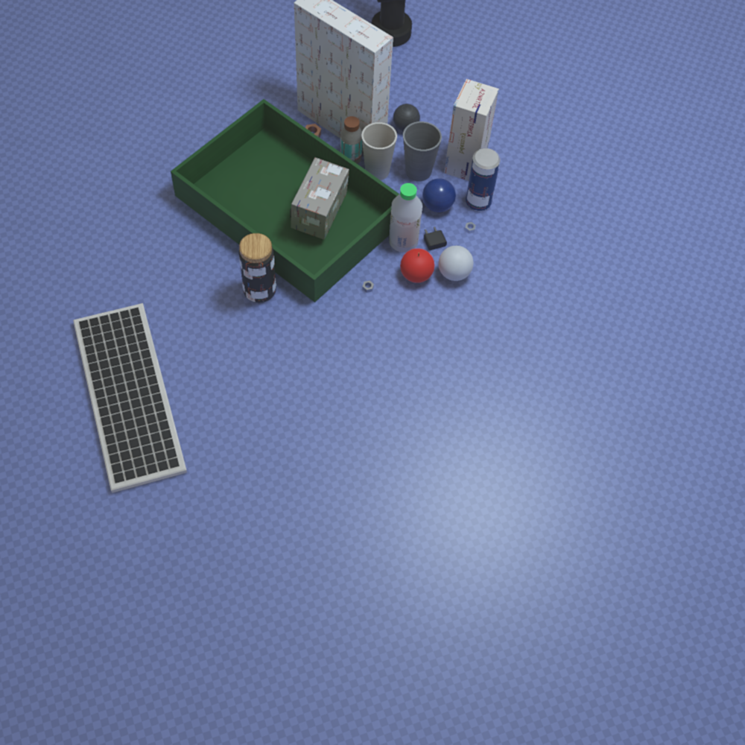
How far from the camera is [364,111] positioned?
214.8 cm

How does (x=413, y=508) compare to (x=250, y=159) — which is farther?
(x=250, y=159)

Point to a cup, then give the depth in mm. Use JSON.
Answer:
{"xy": [378, 148], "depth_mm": 2123}

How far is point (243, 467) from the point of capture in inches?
74.39

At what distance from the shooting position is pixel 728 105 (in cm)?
235.8

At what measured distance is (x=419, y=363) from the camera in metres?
2.007

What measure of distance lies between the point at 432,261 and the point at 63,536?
2.722 ft

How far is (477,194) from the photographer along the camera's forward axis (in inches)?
84.28

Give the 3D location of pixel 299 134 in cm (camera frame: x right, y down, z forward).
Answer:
(-14.7, -48.0, 220.2)

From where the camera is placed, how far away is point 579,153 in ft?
7.462

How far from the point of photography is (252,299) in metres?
2.051

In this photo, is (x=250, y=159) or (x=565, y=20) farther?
(x=565, y=20)

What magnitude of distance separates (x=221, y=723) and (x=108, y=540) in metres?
0.361

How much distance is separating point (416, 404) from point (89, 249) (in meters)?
0.708

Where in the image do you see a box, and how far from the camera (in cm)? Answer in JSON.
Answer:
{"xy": [319, 198], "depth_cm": 206.5}

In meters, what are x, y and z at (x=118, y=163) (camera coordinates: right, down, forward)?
(-0.516, -0.425, 2.220)

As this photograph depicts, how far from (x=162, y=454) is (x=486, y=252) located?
2.436 ft

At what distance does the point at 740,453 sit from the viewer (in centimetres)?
193.6

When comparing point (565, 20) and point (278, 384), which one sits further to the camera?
point (565, 20)
